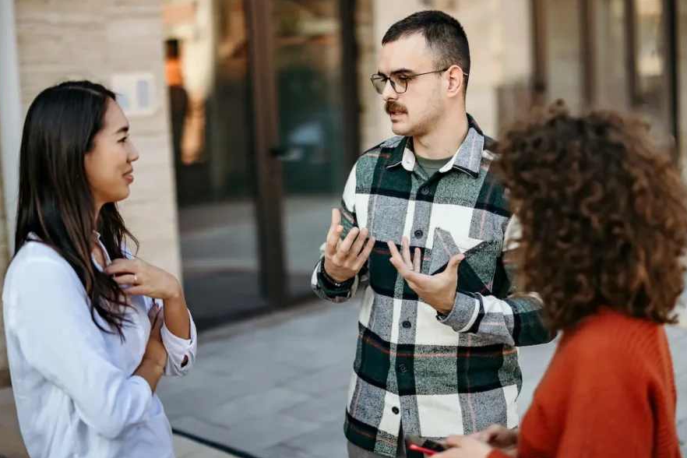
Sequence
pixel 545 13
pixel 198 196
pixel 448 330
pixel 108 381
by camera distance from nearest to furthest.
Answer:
pixel 108 381 → pixel 448 330 → pixel 198 196 → pixel 545 13

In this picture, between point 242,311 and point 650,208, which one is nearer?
point 650,208

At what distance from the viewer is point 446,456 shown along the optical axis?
1550mm

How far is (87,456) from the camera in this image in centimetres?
182

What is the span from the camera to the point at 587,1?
9275 mm

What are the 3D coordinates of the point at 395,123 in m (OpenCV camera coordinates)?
(0.13, -0.26, 2.25)

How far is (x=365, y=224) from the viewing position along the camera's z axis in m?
2.25

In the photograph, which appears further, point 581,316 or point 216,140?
point 216,140

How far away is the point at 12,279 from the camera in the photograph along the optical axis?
1780mm

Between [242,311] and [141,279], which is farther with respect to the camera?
[242,311]

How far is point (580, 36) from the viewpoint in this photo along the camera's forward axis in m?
9.35

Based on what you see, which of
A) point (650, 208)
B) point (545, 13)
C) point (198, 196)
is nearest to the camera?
point (650, 208)

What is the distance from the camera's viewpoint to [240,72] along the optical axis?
621cm

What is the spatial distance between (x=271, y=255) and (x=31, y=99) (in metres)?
2.18

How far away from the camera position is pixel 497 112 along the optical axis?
326 inches

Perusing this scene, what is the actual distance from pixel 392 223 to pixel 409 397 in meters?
0.42

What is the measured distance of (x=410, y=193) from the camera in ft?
7.21

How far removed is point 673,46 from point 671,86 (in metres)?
0.45

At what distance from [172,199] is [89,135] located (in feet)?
12.3

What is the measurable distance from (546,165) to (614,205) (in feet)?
0.41

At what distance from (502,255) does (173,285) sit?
76cm

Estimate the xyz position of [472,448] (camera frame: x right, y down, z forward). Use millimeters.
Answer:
(221, 376, 1545)

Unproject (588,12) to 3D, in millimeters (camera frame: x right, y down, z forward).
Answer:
(2522, -2225, 9313)
